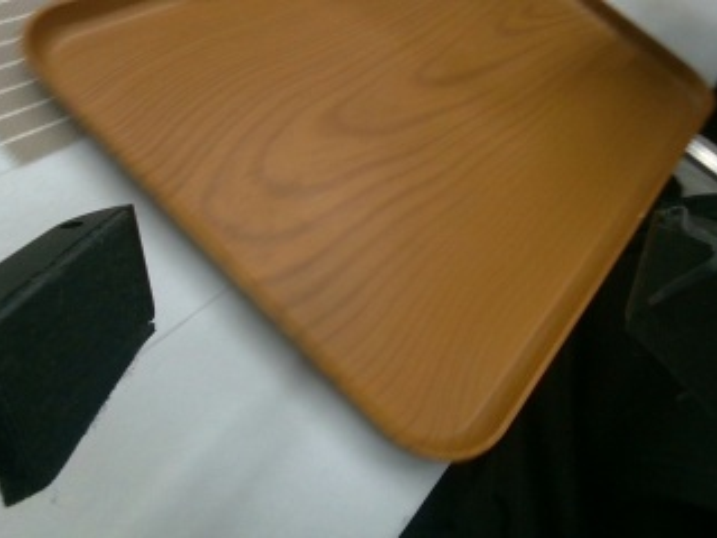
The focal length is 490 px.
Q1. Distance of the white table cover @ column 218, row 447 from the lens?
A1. 16.2cm.

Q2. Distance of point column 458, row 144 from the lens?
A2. 26.4cm.

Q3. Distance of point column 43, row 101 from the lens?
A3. 20.7cm.

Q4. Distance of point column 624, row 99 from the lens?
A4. 33.6cm.

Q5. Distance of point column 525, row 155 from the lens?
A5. 27.6cm.

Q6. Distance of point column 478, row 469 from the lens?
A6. 20.1cm.

